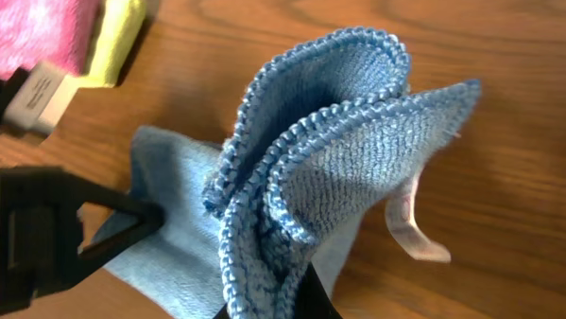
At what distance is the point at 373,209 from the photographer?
0.196 m

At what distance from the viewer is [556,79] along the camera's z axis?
195mm

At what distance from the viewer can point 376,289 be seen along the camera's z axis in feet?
0.584

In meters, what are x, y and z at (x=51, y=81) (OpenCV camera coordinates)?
(-0.136, -0.045, 0.175)

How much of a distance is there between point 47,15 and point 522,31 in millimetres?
419

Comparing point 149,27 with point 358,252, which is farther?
point 149,27

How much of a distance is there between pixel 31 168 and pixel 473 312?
23.5 cm

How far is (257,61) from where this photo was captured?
0.901ft

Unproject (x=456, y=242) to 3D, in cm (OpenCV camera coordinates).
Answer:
(9.9, 4.7, 17.6)

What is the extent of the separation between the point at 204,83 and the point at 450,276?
0.241 m

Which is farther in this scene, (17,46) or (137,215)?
(17,46)

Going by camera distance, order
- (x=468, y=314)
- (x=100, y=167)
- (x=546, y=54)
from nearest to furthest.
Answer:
(x=468, y=314) → (x=546, y=54) → (x=100, y=167)

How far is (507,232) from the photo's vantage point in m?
0.171

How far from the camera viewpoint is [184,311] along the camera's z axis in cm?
19.5

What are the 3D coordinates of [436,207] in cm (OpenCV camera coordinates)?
(9.2, 2.9, 18.6)

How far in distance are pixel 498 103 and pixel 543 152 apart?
0.039 meters

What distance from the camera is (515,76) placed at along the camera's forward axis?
0.667 feet

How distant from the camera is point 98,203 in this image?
7.35 inches

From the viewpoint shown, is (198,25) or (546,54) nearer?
(546,54)

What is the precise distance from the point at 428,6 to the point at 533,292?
0.209 metres

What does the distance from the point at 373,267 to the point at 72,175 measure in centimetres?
18.2

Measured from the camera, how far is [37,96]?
16.9 centimetres

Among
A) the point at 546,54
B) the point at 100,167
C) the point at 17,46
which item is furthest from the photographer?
the point at 17,46
